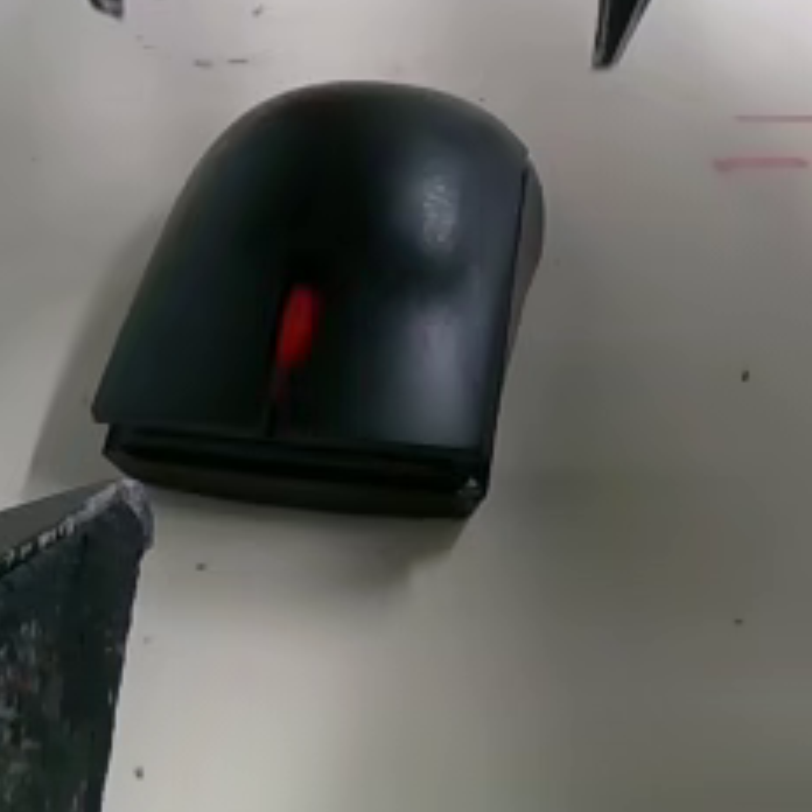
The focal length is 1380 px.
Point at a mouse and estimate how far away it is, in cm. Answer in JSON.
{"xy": [313, 348], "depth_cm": 20.3}
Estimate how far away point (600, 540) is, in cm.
20.2
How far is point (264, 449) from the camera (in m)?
0.20
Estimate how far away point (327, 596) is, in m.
0.19
